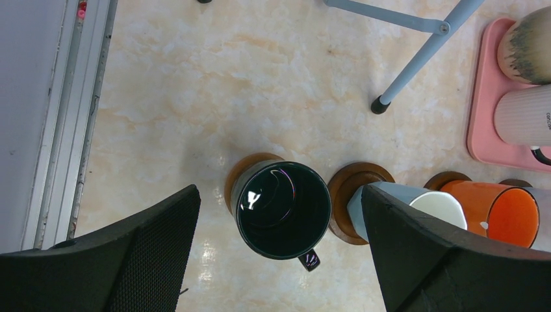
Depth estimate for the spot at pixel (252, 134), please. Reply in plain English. Measured from the camera, the spot at pixel (252, 134) is 13.0 inches away.
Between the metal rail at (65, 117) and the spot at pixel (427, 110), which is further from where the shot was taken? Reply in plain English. When the spot at pixel (427, 110) and the metal rail at (65, 117) are compared by camera distance, the farther is the spot at pixel (427, 110).
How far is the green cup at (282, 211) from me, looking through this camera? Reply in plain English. Measured from the camera, the green cup at (282, 211) is 13.0 inches away.
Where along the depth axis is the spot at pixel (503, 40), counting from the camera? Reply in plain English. Relative to the camera, the spot at pixel (503, 40) sits at a depth of 15.8 inches.
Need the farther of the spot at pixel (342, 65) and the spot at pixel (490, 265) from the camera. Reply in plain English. Between the spot at pixel (342, 65) and the spot at pixel (490, 265), the one lying at greater depth is the spot at pixel (342, 65).
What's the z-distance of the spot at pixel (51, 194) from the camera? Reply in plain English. The depth of the spot at pixel (51, 194) is 12.1 inches.
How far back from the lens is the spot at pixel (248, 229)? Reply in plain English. The distance between the camera and the spot at pixel (248, 229) comes out to 11.6 inches.
